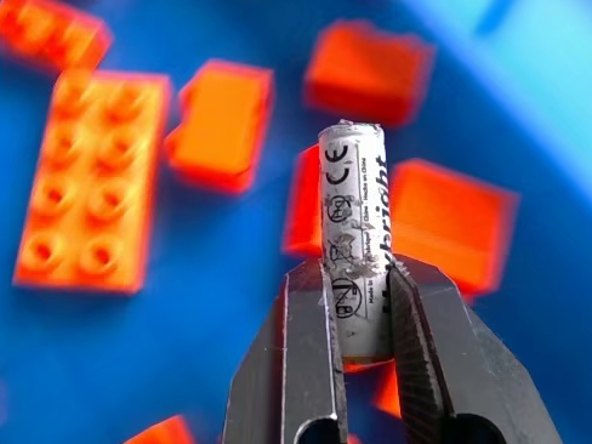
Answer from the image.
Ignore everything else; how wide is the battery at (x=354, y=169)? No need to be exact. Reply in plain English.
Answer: To grasp the battery at (x=354, y=169), the gripper must open about 14 mm.
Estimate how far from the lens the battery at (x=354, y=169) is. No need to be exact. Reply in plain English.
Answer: The distance between the lens and the battery at (x=354, y=169) is 101 mm.
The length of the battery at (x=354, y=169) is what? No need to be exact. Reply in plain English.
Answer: The maximum extent of the battery at (x=354, y=169) is roughly 50 mm.
